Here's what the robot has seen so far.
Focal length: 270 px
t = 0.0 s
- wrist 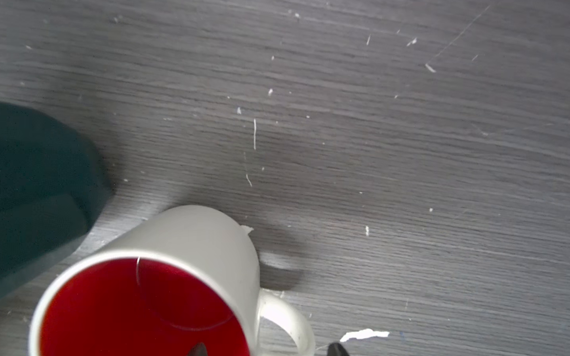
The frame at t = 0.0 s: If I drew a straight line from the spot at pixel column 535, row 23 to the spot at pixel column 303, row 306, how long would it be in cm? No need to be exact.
21 centimetres
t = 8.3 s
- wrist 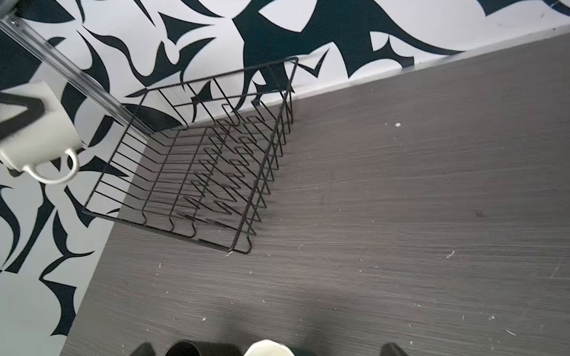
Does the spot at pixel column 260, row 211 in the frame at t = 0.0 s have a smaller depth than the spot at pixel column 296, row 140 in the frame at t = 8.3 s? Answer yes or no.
Yes
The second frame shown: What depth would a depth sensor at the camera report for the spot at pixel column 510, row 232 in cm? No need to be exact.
32 centimetres
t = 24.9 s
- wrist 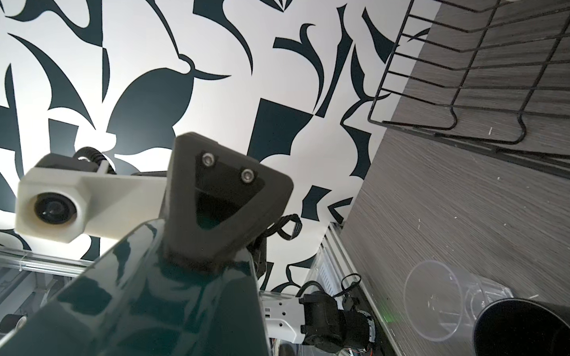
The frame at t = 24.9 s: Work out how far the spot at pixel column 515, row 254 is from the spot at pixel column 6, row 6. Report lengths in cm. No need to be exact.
89 centimetres
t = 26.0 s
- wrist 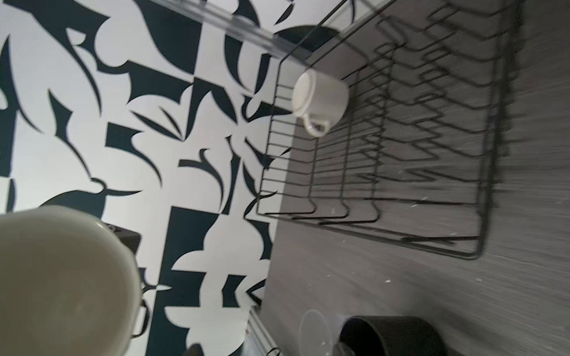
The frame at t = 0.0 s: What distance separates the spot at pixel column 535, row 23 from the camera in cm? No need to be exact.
17 centimetres
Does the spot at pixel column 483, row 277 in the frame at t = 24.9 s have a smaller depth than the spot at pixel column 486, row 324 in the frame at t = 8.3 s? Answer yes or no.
No
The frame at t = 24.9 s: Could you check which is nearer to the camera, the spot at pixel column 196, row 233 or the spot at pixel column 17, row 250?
The spot at pixel column 196, row 233
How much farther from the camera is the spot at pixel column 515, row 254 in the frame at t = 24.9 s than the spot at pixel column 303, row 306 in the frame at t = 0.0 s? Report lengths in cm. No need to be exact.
14 centimetres
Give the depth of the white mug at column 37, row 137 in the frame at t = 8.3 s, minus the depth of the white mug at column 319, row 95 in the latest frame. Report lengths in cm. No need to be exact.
-20 centimetres
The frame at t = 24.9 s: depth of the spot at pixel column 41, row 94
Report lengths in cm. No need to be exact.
55 centimetres
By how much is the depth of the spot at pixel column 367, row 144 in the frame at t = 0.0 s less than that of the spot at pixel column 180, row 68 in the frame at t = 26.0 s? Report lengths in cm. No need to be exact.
51 centimetres
